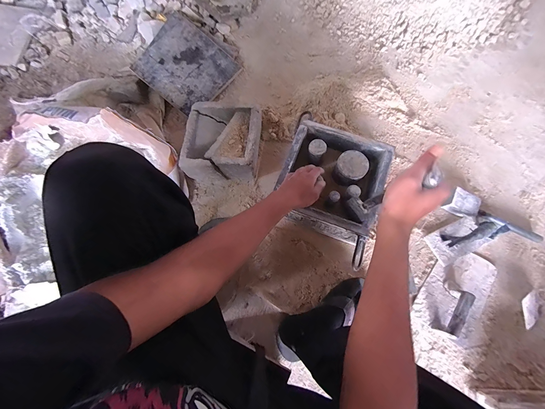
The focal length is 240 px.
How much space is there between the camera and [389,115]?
752 millimetres

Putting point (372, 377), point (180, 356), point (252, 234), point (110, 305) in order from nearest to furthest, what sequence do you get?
point (110, 305)
point (372, 377)
point (252, 234)
point (180, 356)

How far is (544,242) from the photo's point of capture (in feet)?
2.123

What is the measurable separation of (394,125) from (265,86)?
1.396ft

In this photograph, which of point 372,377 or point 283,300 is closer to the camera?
point 372,377

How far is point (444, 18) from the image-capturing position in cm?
77.4

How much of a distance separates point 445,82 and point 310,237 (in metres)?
0.658

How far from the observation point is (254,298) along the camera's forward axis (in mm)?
647

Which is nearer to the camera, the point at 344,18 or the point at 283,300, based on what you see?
the point at 283,300

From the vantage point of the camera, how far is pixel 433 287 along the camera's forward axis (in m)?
0.619

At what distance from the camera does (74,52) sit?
88.7 centimetres

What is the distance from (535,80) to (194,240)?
1094 mm

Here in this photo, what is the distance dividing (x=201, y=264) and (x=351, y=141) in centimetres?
48.9

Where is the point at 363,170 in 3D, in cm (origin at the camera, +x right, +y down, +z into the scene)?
(22.0, -8.3, 59.0)

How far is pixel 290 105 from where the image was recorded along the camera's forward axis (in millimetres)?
778

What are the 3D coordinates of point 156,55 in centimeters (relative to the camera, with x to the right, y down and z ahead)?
(-36.4, -46.7, 76.9)

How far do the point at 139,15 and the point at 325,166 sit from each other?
0.835m

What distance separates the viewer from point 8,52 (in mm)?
896

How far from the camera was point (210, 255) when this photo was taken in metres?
0.313

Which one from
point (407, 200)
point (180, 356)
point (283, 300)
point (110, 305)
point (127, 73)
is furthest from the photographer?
point (127, 73)

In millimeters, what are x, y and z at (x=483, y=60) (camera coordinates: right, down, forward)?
(671, -456, 777)

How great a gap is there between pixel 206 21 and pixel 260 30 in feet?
0.625
